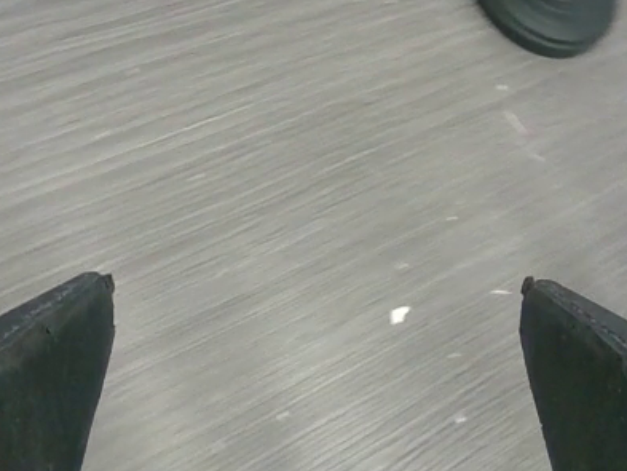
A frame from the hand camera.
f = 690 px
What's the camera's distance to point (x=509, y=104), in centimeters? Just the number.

43.7

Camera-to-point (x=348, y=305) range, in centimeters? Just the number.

36.8

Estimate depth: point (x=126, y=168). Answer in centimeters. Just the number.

36.0

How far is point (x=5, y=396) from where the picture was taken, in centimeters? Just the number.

10.1

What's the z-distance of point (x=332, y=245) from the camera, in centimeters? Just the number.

37.7

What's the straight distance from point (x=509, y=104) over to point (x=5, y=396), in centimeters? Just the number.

39.2

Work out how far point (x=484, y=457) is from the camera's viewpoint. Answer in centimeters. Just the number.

36.1

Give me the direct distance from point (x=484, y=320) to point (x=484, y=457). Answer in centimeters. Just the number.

7.3

